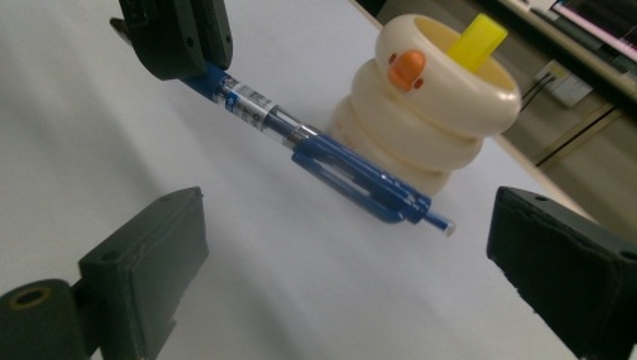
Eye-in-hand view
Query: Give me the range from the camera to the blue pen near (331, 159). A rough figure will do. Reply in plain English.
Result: The distance from the camera to the blue pen near (331, 159) comes out to 111mm.
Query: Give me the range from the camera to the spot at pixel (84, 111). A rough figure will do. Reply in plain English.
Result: The distance from the camera to the spot at pixel (84, 111) comes out to 173mm.
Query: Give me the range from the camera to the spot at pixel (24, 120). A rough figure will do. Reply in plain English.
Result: The distance from the camera to the spot at pixel (24, 120) comes out to 155mm.
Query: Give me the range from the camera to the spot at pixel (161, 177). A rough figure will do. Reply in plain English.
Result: The distance from the camera to the spot at pixel (161, 177) comes out to 167mm.
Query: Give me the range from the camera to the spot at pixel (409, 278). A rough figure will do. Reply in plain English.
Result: The distance from the camera to the spot at pixel (409, 278) comes out to 196mm.
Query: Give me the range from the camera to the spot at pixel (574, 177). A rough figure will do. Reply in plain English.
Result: The distance from the camera to the spot at pixel (574, 177) comes out to 1265mm.
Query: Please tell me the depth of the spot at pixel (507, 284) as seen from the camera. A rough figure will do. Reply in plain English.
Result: In camera coordinates, the spot at pixel (507, 284) has a depth of 233mm.
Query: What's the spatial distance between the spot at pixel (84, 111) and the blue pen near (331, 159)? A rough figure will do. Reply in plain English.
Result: The straight-line distance between the spot at pixel (84, 111) and the blue pen near (331, 159) is 146mm.
